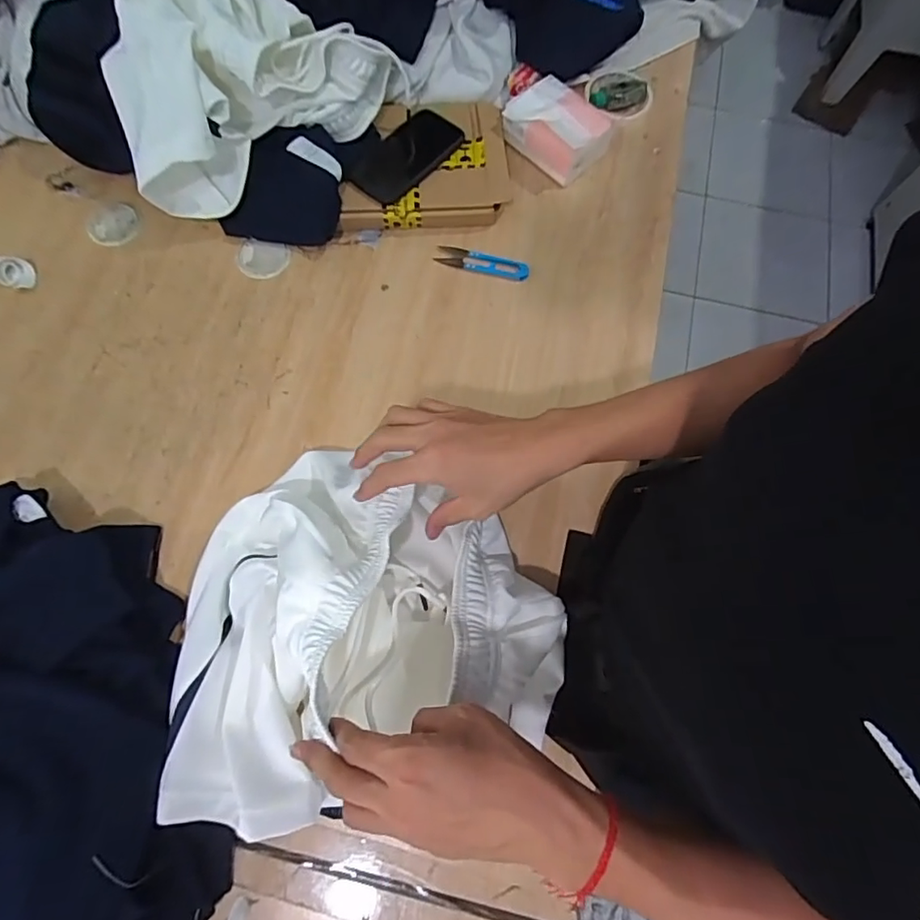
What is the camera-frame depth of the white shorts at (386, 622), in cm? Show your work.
Edges: (179, 650), (562, 650)
Actual size across the view: about 34.3 cm
Size in the image = 562 - 179 = 383 px
Focal length: about 530 px
Distance = focal length * actual size / size in the image = 530 * 34.3 / 383 = 47.5 cm
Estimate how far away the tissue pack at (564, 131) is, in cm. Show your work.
Edges: (511, 97), (592, 163)
Actual size across the view: about 13.6 cm
Size in the image = sqrt((592 - 511)^2 + (163 - 97)^2) = 104 px
Distance = focal length * actual size / size in the image = 530 * 13.6 / 104 = 69.3 cm
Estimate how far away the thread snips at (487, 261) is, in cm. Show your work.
Edges: (439, 254), (529, 274)
Actual size across the view: about 11.8 cm
Size in the image = sqrt((529 - 439)^2 + (274 - 254)^2) = 92 px
Distance = focal length * actual size / size in the image = 530 * 11.8 / 92 = 68.0 cm
